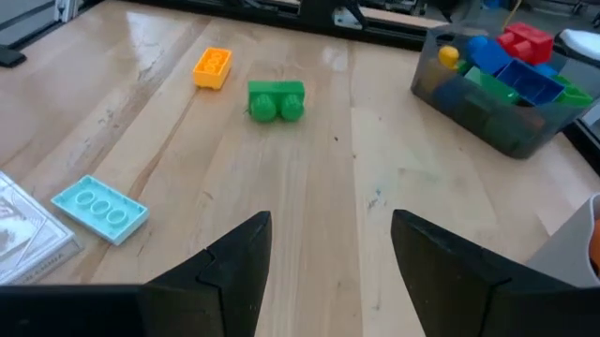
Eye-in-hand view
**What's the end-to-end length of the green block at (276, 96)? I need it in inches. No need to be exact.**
2

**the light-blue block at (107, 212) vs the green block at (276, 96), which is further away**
green block

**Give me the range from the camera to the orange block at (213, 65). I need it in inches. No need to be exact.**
15

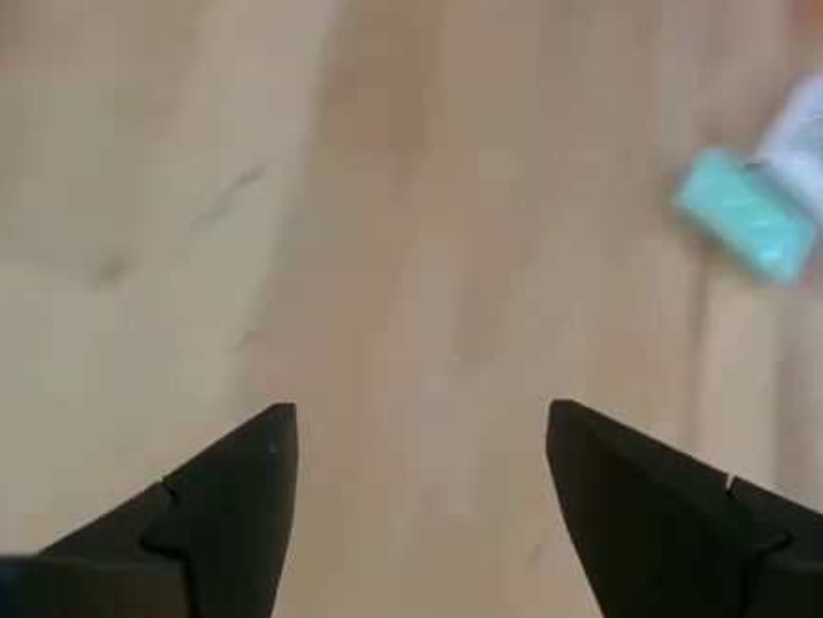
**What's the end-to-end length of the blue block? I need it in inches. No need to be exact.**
3

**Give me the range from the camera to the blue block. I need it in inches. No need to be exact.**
11

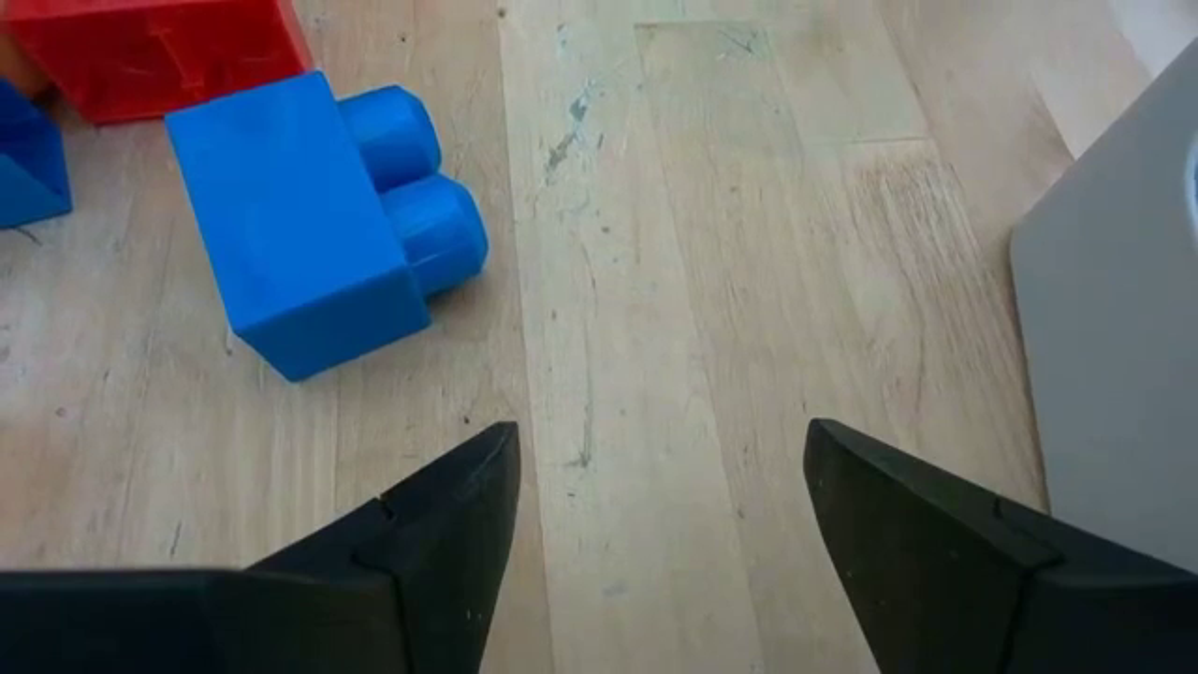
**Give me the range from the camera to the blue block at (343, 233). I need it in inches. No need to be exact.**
5

